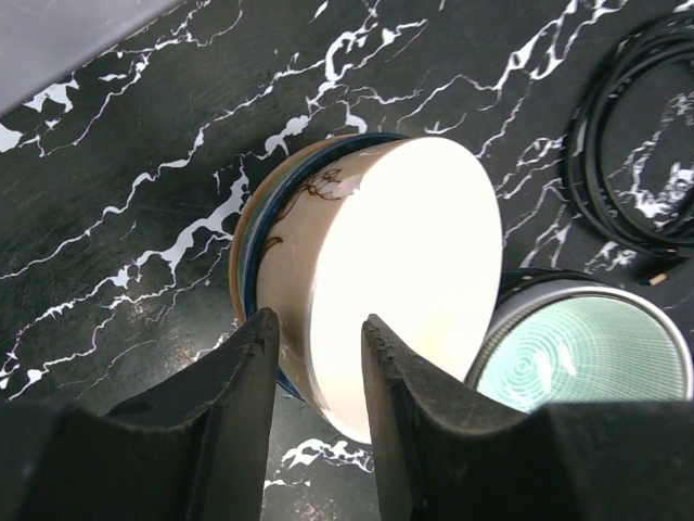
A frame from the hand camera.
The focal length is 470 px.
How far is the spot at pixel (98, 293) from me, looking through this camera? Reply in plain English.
The spot at pixel (98, 293) sits about 24.1 cm away.
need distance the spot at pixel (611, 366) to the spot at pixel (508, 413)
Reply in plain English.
My estimate is 19.4 cm.
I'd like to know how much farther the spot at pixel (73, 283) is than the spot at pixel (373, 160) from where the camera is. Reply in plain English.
8.4 cm more distance.
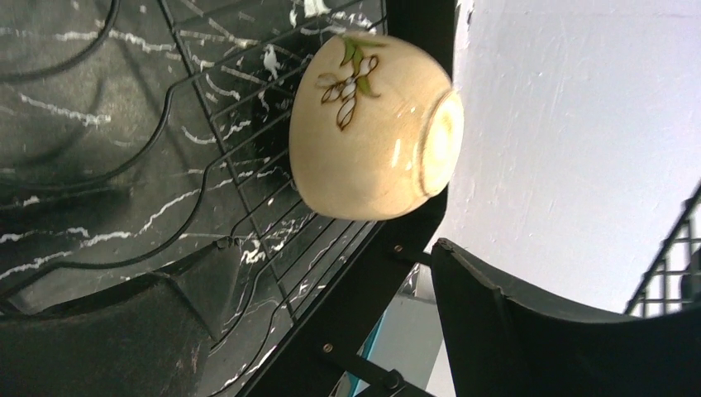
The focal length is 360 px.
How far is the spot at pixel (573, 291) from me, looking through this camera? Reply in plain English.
The spot at pixel (573, 291) sits about 44.6 cm away.
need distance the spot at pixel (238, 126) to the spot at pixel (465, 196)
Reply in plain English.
My estimate is 37.1 cm.
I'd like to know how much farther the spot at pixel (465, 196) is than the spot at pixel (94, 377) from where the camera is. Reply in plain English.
42.5 cm more distance.
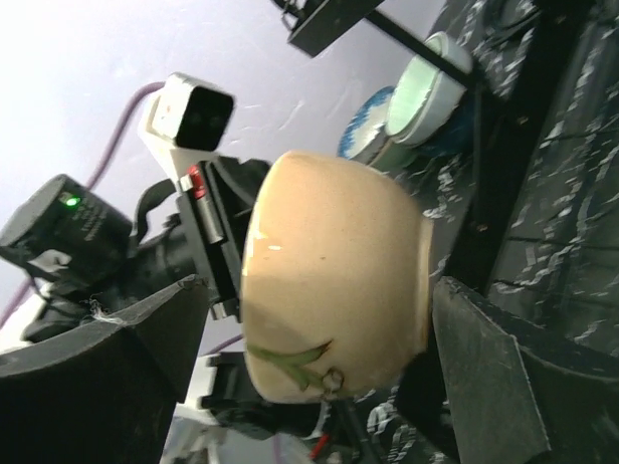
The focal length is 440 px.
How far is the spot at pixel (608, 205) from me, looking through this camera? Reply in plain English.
The spot at pixel (608, 205) sits about 30.5 cm away.
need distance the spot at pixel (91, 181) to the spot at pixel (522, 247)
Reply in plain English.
My estimate is 59.6 cm.
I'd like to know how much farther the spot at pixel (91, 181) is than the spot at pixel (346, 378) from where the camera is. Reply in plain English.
50.9 cm more distance.
